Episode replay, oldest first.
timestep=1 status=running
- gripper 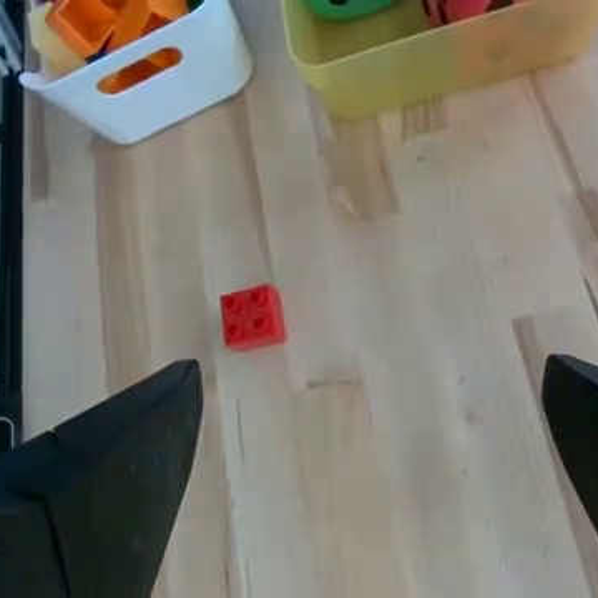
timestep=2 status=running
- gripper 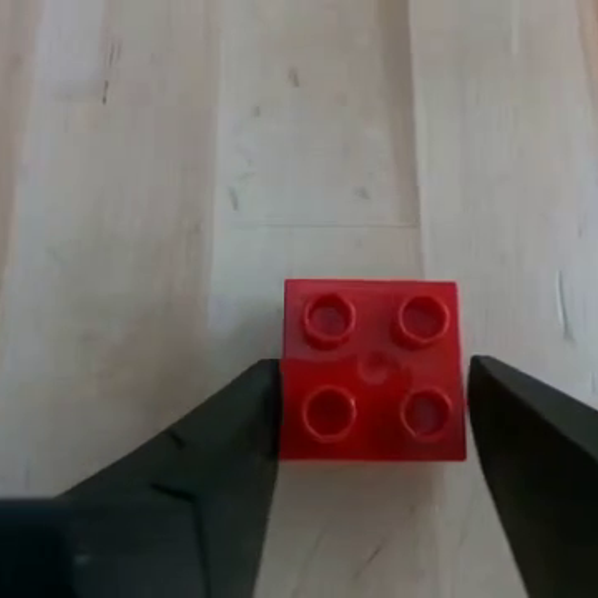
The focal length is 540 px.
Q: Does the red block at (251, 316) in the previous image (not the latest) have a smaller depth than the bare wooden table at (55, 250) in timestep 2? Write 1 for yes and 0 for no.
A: 0
